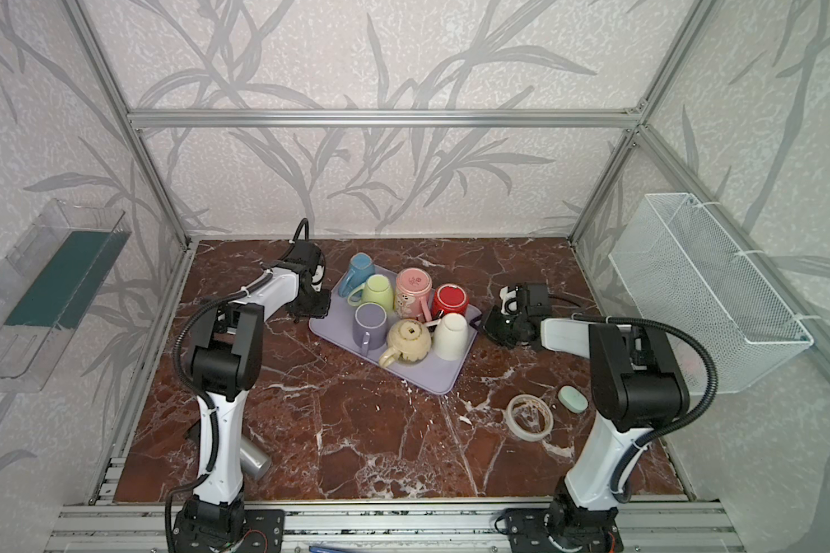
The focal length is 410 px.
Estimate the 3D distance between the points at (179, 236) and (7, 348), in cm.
64.5
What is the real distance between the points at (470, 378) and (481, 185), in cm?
53.6
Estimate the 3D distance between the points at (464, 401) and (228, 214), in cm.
83.1
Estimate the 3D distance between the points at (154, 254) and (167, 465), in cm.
56.6
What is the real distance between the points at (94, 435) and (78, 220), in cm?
45.8
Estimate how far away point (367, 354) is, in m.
0.964
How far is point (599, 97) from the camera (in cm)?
95.4
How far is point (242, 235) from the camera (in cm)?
127.8
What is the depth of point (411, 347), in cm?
92.0
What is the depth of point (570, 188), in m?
1.162
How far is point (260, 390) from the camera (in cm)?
93.5
